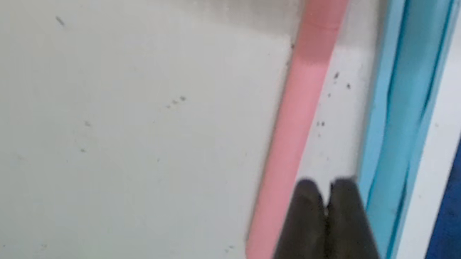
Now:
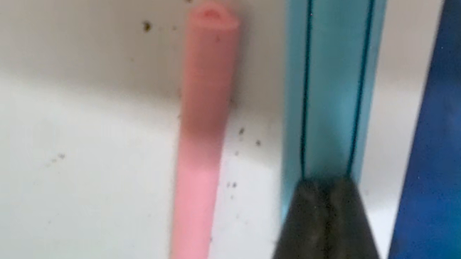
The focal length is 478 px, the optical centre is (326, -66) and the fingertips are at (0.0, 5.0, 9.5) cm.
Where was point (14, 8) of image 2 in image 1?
out of view
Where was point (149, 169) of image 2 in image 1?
[255, 111]
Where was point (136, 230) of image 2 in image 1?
[232, 168]
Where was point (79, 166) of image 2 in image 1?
[195, 110]
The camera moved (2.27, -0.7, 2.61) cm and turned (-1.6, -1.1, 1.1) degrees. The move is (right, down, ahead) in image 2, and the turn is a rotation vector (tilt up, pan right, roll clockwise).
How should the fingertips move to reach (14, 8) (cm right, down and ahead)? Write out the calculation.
In image 1: out of view, so can't triangulate
Depth: about 8.6 cm
Right of the camera = (x - centre x) * depth / focal length = (14 - 326) * 8.6 / 478 = -5.6 cm
Down from the camera = (y - centre y) * depth / focal length = (8 - (-66)) * 8.6 / 478 = 1.3 cm
Offset = (right, down, depth) - fingertips = (-5.6, 1.3, 8.6) - (0.0, 5.0, 9.5) = (-5.6, -3.7, -0.9) cm
Would closing now pinch that exact spot? no
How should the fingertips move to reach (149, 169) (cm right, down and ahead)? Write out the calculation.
In image 1: (255, 111)
Lens distortion: small
Without the rotation = (255, 111) rotated by (1.6, 1.1, -1.1) degrees = (268, 97)
Shift in x = 268 - 149 = 119 px
Pixels from centre = 268 - 326 = -58 px
Depth = (focal length * move right - pixels from centre * move ahead) / shift = (478 * 2.27 - (-58) * 2.61) / 119 = (1085.06 - (-151.38)) / 119 = 1236.44 / 119 = 10.4 cm
Right of the camera: about -3.9 cm
Down from the camera: about 4.8 cm
Offset = (right, down, depth) - fingertips = (-3.9, 4.8, 10.4) - (0.0, 5.0, 9.5) = (-3.9, -0.2, 0.9) cm
Would closing now pinch that exact spot? maybe
